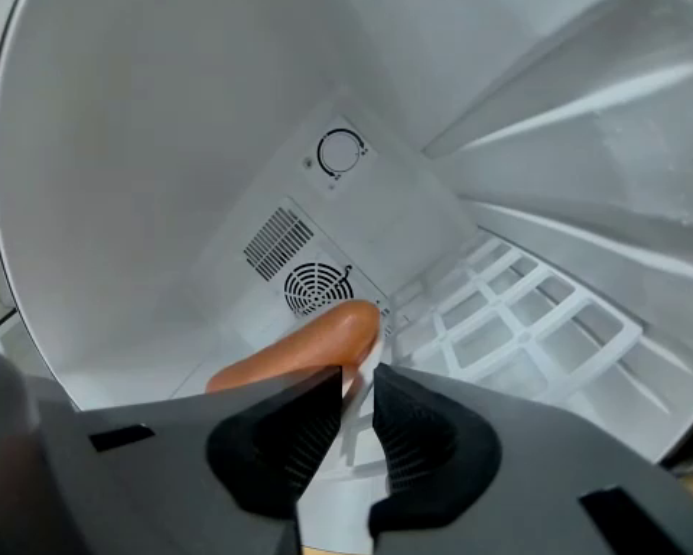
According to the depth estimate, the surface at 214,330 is 30 centimeters from the camera.
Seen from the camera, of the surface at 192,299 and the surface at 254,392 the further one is the surface at 192,299.
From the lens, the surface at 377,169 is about 19 centimeters away.
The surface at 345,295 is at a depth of 24 centimeters.
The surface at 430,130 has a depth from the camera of 11 centimeters.
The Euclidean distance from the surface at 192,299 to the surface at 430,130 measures 36 centimeters.
